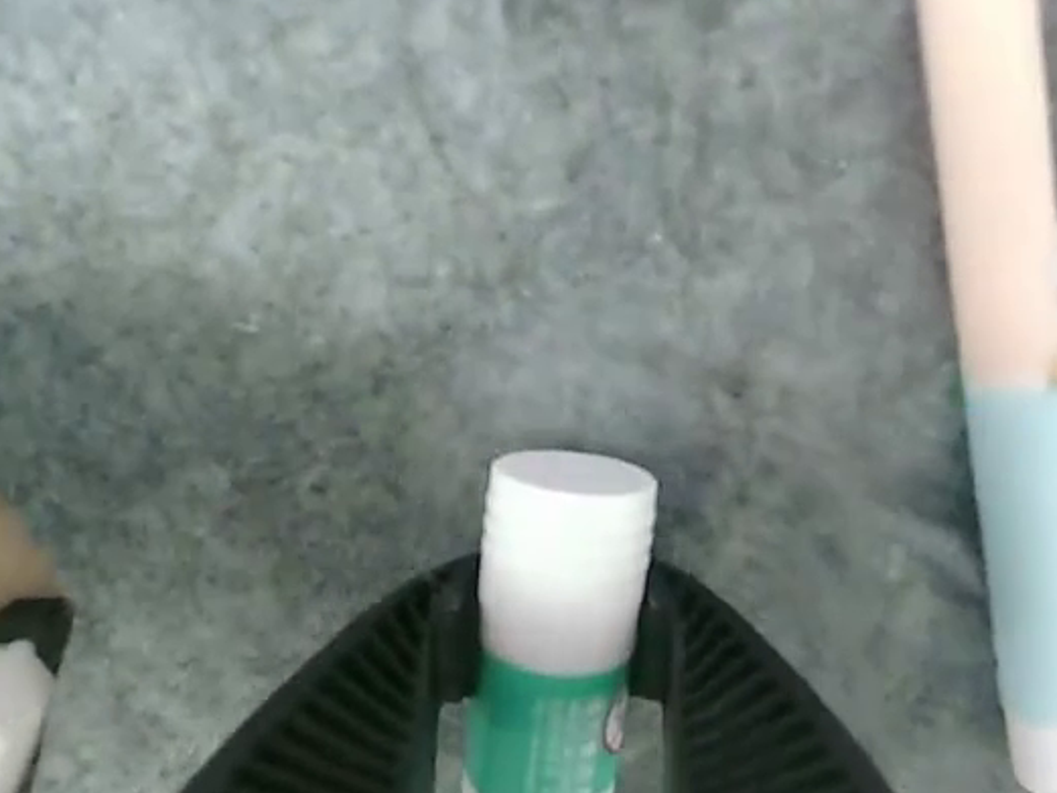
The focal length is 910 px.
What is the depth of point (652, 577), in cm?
12.0
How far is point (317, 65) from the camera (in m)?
0.110
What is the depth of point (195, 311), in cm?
11.8
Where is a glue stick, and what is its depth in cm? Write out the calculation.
Position in the image: (567, 516)
Opposite edges: (480, 685), (625, 701)
Size in pixels = √((625 − 480)² + (701 − 685)²) = 146 px
Actual size ≈ 1.8 cm
Distance from the camera = focal length × actual size ÷ size in pixels = 910 × 1.8 ÷ 146 = 11.2 cm
